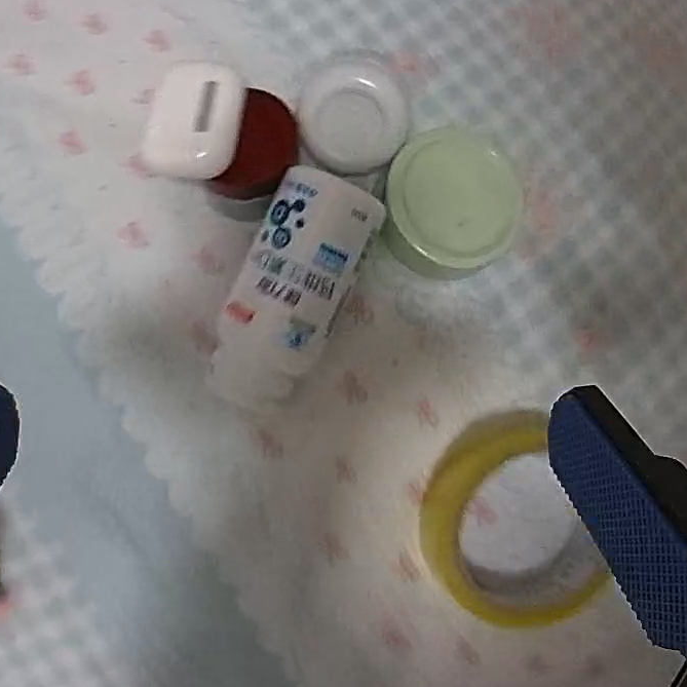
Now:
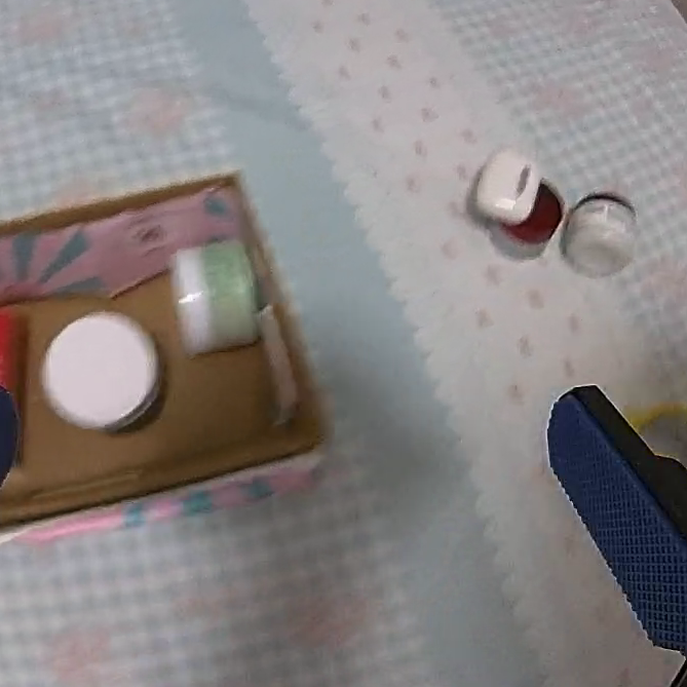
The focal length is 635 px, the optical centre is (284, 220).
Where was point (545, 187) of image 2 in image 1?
[262, 99]
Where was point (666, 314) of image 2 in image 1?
[519, 260]
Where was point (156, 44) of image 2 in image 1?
out of view
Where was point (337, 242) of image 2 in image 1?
out of view
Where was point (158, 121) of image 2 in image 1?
out of view
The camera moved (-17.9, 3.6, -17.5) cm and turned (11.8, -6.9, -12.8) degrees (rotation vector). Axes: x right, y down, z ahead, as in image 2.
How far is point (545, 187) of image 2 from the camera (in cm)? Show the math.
In image 1: (262, 99)
Lens distortion: too large to triangulate
Depth by eye ~ 48.2 cm
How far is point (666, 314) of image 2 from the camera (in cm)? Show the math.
In image 1: (519, 260)
Lens distortion: too large to triangulate
Depth by eye ~ 47.0 cm
